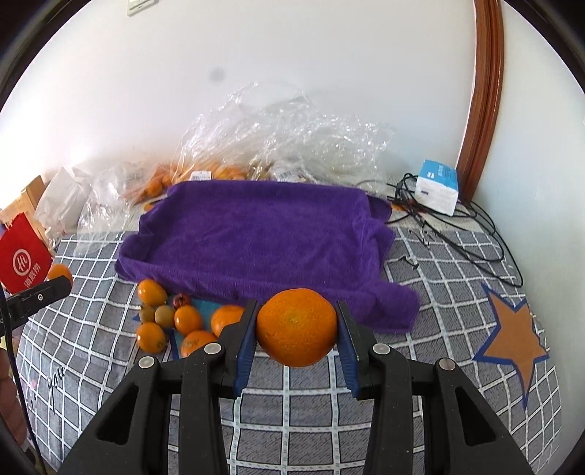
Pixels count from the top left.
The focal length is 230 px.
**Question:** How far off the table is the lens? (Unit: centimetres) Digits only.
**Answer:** 21.2

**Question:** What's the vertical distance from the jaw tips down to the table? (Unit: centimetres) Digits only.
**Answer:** 9.4

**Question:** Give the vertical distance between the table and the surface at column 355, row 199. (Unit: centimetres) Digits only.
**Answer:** 2.0

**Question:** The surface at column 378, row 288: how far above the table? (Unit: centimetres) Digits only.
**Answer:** 3.5

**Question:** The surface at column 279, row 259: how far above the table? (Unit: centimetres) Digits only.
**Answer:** 0.0

